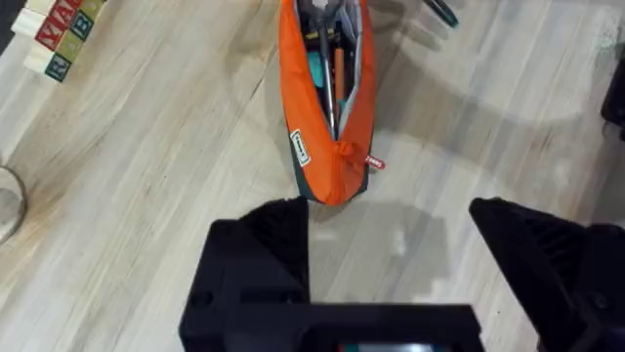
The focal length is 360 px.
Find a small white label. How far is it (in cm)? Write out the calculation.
Position in the image: (296, 136)
Opposite edges: (293, 132), (306, 165)
Size in the image = √((306 - 293)² + (165 - 132)²) = 35 px
Physical size ≈ 3.6 cm
Depth = focal length × physical size / size in the image = 360 × 3.6 / 35 = 37.0 cm
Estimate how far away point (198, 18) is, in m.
0.45
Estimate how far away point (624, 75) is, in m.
0.41
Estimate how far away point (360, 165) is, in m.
0.36
